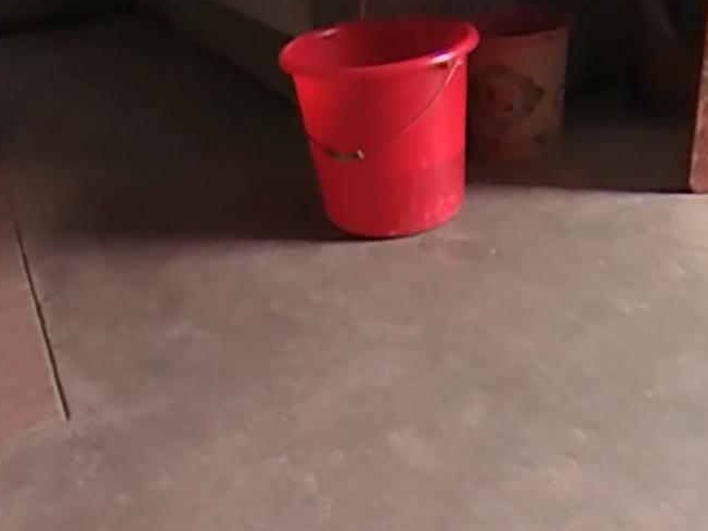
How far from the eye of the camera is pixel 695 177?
155.5 centimetres

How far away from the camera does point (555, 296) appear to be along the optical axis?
1.32 m

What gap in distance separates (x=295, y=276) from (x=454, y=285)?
11.47 inches

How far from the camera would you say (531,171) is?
1765 mm

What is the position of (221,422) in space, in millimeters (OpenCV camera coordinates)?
(-187, 221, 1137)

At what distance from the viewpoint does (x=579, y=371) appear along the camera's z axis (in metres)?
1.14

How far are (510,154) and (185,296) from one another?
78.2 centimetres

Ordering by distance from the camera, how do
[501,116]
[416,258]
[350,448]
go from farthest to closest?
[501,116] → [416,258] → [350,448]

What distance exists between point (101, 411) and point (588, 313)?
75.6 cm

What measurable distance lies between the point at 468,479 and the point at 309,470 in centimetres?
20.2

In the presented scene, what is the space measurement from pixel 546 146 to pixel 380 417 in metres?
0.89

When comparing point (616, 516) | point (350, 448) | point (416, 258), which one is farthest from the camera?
point (416, 258)

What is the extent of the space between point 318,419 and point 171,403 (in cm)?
22.8

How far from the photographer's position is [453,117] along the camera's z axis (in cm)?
149.2

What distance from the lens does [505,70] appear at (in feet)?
5.48

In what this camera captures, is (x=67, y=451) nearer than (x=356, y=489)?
No

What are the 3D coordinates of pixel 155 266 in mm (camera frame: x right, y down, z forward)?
(-388, 1, 1577)

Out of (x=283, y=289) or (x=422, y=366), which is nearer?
(x=422, y=366)

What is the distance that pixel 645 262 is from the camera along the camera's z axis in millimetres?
1368

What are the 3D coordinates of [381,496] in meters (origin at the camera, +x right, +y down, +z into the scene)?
(0.033, 0.282, 0.977)

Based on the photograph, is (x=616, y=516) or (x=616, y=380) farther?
(x=616, y=380)

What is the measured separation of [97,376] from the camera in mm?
1273

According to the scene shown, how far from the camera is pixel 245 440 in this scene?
1.10 metres
